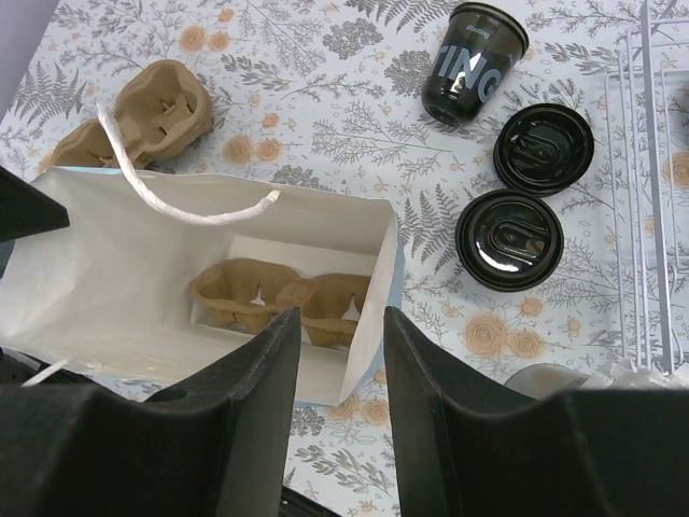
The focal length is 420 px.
From the camera's view, which side of the gripper, right or left, is opposite the side the brown cup carrier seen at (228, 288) is on?
right
If a divider is placed between the brown cup carrier and the black coffee cup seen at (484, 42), on which side of it in the image does the black coffee cup end up, left or right?
right
If a tag for the gripper must sit beside it facing away from the black coffee cup, should it go on the gripper's left or right side?
left
After mirroring the image top-to-bottom, which would appear higher, the black coffee cup or the brown cup carrier?
the brown cup carrier
